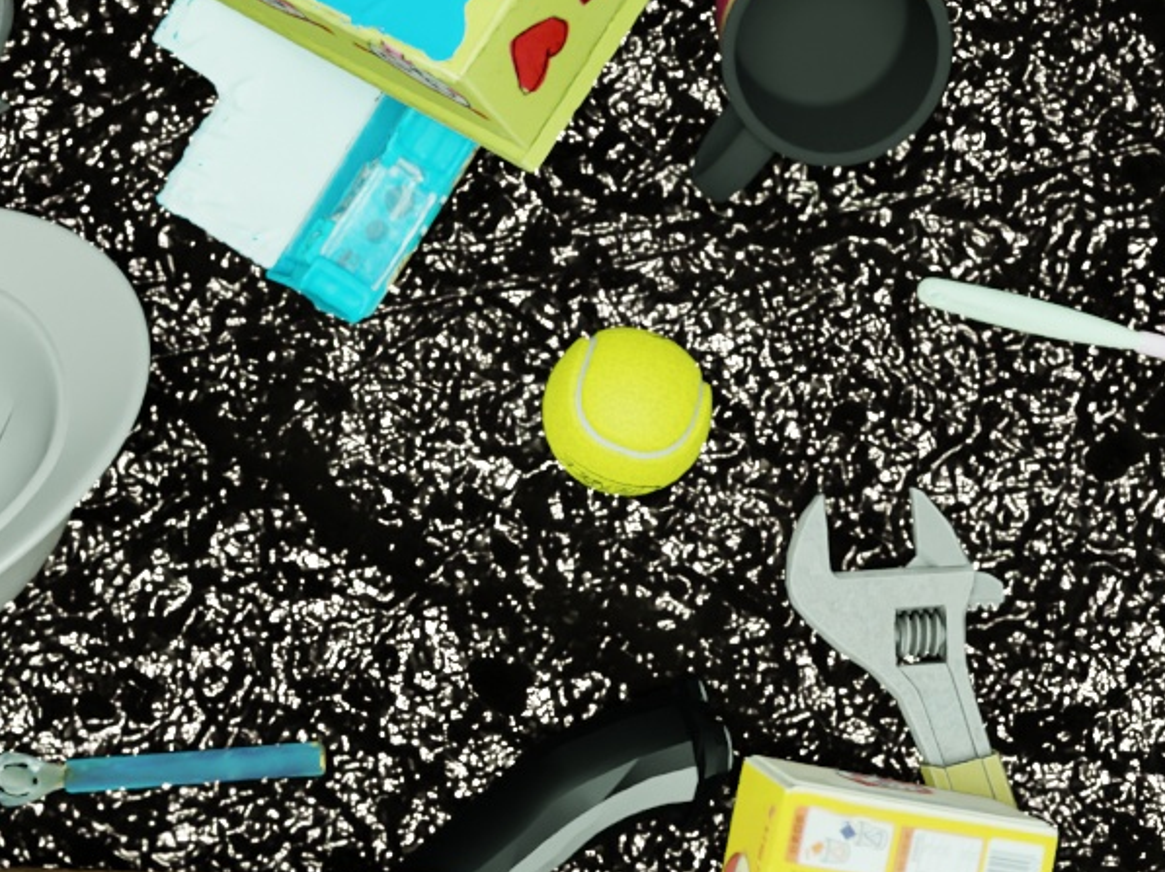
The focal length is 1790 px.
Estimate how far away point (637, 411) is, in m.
0.663
